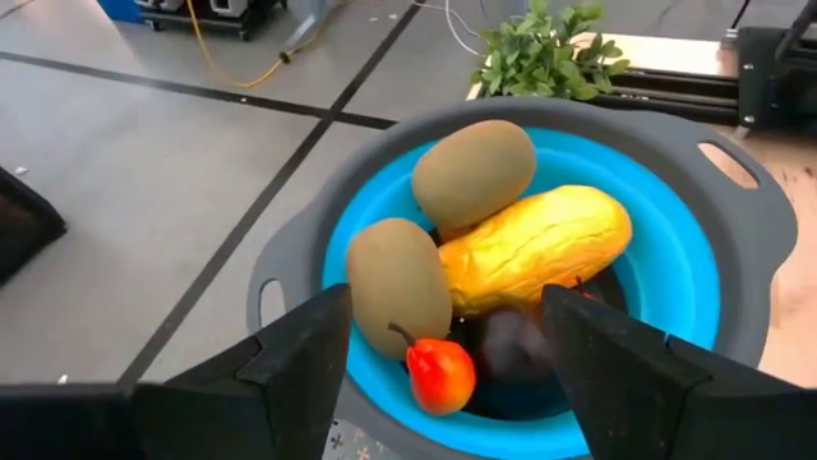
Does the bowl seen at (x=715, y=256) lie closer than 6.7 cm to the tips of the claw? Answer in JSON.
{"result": false}
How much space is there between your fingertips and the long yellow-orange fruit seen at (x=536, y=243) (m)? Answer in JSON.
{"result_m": 0.12}
